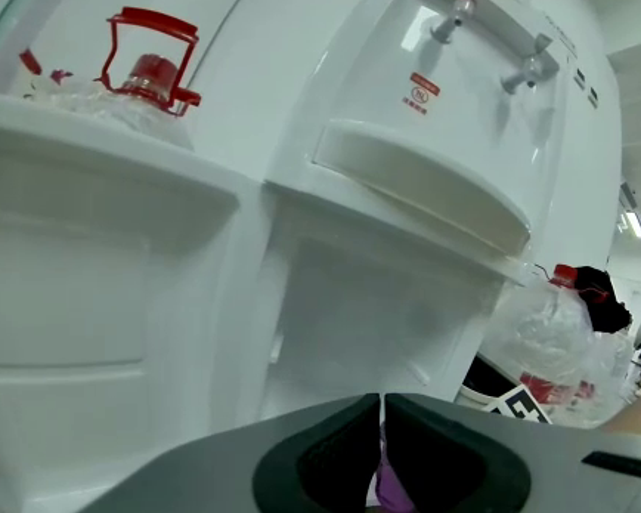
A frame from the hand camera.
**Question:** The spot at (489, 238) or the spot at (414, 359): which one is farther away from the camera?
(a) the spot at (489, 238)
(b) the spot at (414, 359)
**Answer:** b

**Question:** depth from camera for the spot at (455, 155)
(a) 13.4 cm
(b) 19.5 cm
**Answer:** b

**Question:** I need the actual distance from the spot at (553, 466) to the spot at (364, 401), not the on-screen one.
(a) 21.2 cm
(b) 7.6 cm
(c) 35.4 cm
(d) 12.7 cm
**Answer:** b

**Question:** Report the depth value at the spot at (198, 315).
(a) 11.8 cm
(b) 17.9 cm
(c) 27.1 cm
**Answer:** b

